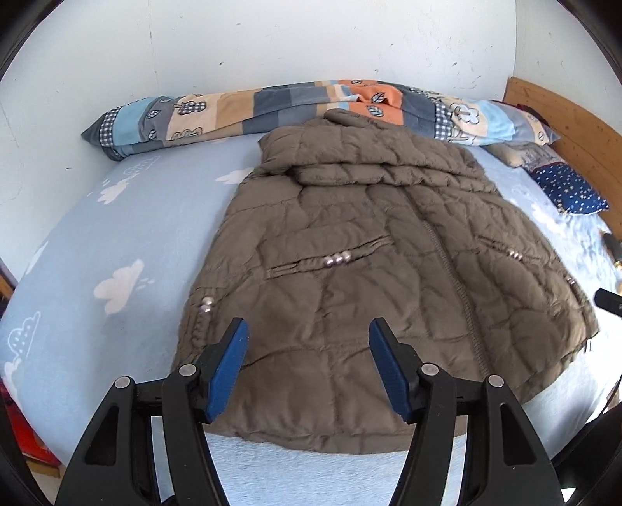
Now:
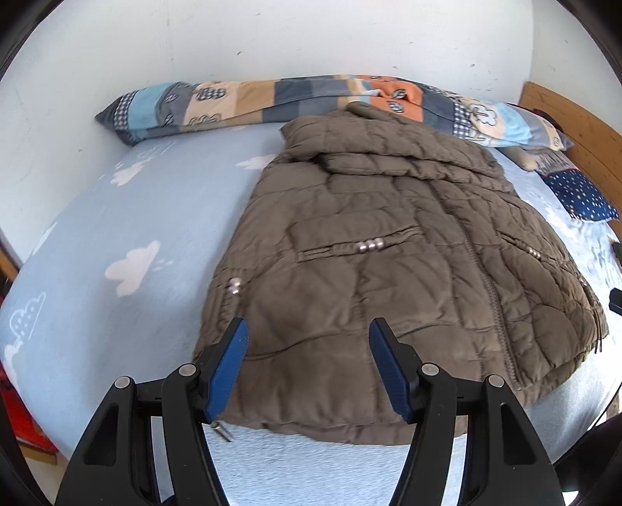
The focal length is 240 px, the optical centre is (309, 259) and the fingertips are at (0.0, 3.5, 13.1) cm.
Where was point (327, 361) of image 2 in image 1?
[289, 375]
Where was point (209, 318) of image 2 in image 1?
[184, 335]
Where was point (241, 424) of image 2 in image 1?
[216, 432]
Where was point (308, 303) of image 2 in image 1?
[272, 320]
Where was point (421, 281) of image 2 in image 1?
[387, 294]
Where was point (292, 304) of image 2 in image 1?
[258, 321]
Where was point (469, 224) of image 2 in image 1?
[443, 230]
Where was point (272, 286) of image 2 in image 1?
[240, 304]
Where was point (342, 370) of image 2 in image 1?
[304, 384]
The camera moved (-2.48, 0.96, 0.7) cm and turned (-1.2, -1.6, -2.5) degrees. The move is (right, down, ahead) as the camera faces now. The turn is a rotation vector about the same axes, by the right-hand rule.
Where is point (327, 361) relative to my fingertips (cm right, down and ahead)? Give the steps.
Match in image 1: (289, 375)
Lens distortion: too large to triangulate
Depth ≈ 14.4 cm
Right of the camera ≈ 1.2 cm
Down from the camera ≈ 6.5 cm
From the fingertips = (right, down, depth) - fingertips = (1.2, 6.5, 14.4) - (0.0, 3.5, 13.1) = (1.2, 3.0, 1.3) cm
Is that point where the fingertips would close? no
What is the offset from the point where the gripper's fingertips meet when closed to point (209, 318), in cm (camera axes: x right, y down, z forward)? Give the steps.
Match in image 1: (184, 335)
Lens distortion: too large to triangulate
Depth ≈ 17.6 cm
Right of the camera ≈ -8.0 cm
Down from the camera ≈ 4.7 cm
From the fingertips = (right, down, depth) - fingertips = (-8.0, 4.7, 17.6) - (0.0, 3.5, 13.1) = (-8.0, 1.2, 4.5) cm
Is that point where the fingertips would close? no
